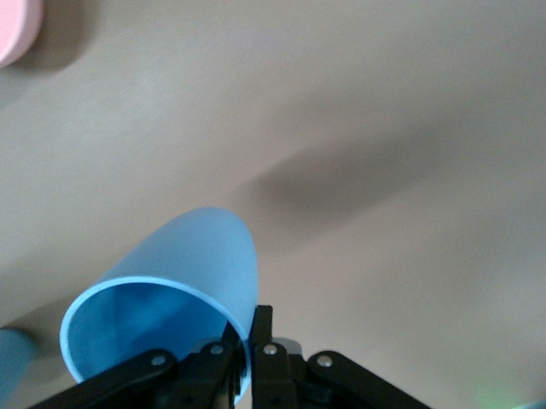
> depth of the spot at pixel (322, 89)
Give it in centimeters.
30.2 cm.
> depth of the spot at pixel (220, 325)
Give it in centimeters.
17.9 cm.
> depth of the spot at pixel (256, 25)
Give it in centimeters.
28.2 cm.
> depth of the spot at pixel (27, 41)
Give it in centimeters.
26.7 cm.
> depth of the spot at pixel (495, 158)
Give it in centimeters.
33.0 cm.
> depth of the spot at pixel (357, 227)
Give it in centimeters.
35.1 cm.
